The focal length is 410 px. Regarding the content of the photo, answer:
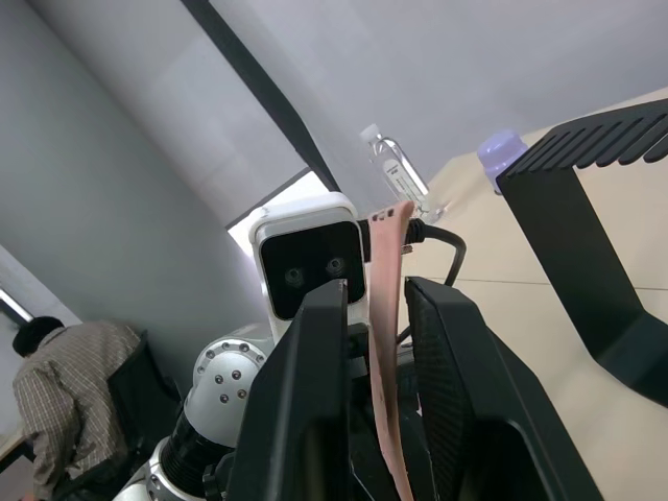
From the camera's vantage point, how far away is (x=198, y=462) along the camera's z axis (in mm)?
251

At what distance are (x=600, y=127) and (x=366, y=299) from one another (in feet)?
0.450

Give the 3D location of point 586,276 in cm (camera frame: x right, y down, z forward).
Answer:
(16.0, 1.5, 25.3)

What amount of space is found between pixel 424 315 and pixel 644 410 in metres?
0.256

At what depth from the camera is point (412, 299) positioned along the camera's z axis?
0.090 metres

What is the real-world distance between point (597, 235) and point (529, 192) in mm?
59

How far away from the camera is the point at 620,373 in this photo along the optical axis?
0.266 metres

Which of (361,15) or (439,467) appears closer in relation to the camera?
(439,467)

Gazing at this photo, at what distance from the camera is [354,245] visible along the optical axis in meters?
0.170

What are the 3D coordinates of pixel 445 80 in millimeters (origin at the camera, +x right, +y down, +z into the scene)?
(268, -403, 954)

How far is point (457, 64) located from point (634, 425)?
2.776 feet

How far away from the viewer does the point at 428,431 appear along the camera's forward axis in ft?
0.265

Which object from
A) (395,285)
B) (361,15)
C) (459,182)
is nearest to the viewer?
(395,285)

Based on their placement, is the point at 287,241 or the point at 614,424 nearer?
the point at 287,241

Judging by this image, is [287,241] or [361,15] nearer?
[287,241]

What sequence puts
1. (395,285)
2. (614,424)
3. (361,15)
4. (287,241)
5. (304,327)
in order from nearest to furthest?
(304,327) → (395,285) → (287,241) → (614,424) → (361,15)

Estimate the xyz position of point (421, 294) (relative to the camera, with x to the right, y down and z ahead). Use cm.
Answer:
(1.9, 0.9, 8.6)

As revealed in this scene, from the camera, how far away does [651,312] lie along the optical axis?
0.976ft

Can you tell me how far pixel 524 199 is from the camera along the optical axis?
22.8 centimetres

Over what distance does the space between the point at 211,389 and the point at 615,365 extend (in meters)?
0.263

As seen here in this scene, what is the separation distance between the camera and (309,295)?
0.084 m

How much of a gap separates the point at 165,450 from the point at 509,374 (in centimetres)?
27.9

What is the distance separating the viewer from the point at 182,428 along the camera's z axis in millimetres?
261
